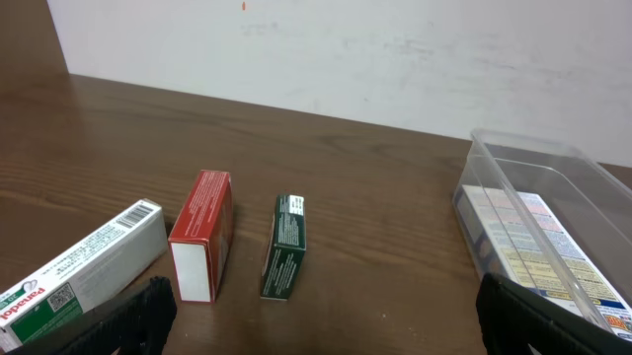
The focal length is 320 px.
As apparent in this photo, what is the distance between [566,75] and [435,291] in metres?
0.454

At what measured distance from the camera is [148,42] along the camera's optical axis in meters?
0.573

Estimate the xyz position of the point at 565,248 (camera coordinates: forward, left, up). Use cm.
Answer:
(32.3, -25.1, -7.2)

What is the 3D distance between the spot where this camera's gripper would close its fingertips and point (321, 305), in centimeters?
19.3

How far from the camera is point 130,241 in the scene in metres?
0.249

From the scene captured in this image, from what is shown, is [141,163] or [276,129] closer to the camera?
[141,163]

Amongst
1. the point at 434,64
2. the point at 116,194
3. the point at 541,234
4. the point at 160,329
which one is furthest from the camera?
the point at 434,64

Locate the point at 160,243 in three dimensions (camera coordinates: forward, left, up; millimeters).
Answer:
(286, 142, -58)

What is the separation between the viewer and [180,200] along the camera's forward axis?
359 mm

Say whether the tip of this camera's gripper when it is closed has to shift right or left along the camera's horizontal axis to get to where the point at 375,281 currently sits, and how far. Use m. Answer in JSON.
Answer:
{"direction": "right", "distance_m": 0.054}

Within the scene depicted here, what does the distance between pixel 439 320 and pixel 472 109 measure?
1.364ft

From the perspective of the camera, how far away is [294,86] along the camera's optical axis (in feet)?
1.915

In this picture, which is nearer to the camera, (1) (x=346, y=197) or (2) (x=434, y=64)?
(1) (x=346, y=197)

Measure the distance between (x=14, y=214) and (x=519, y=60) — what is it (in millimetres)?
692

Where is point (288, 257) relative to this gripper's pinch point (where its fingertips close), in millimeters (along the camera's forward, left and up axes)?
(148, 22, -26)

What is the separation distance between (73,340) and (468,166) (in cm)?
39.0

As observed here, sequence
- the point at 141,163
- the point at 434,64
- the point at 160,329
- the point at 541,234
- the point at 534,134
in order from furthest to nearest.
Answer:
1. the point at 534,134
2. the point at 434,64
3. the point at 141,163
4. the point at 541,234
5. the point at 160,329

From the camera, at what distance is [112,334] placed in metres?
0.074

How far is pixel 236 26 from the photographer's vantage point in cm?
53.8

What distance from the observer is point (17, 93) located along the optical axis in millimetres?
526

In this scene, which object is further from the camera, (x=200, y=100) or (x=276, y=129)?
(x=200, y=100)

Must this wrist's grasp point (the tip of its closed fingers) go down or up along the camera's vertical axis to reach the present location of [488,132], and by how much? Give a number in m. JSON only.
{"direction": "up", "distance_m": 0.089}

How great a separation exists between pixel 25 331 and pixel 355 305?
226 mm

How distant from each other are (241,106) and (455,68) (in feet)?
1.251

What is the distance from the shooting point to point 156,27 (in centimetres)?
55.6

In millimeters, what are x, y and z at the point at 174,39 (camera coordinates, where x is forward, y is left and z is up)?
(564, 256, 246)

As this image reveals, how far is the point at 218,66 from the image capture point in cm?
58.0
